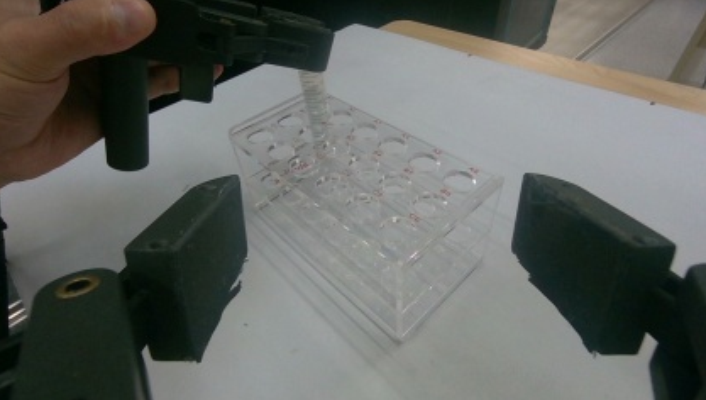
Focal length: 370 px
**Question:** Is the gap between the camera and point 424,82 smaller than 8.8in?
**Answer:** No.

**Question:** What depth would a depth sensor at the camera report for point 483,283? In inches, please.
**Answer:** Roughly 9.0in.

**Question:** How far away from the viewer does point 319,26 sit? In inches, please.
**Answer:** Roughly 8.3in.

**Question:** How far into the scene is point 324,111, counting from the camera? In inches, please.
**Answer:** Roughly 9.8in.

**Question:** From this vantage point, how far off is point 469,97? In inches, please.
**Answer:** Roughly 15.2in.

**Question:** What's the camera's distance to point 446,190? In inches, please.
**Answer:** Roughly 7.4in.

